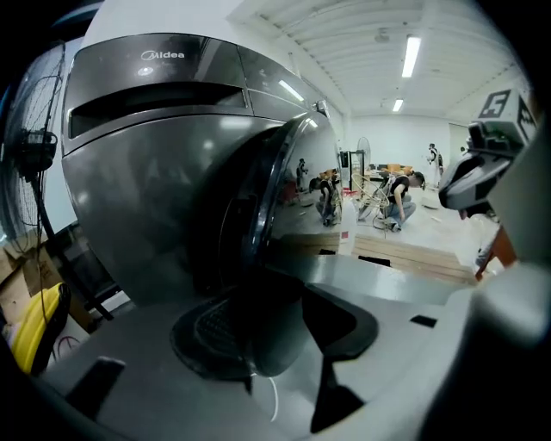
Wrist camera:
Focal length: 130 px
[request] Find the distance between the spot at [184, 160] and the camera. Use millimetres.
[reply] 101 millimetres
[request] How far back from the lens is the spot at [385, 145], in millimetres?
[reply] 3739 millimetres
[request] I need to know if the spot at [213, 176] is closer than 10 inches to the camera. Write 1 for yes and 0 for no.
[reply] 1
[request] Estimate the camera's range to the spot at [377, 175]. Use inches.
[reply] 151.0 inches
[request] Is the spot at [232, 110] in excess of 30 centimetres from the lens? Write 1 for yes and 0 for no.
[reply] 0
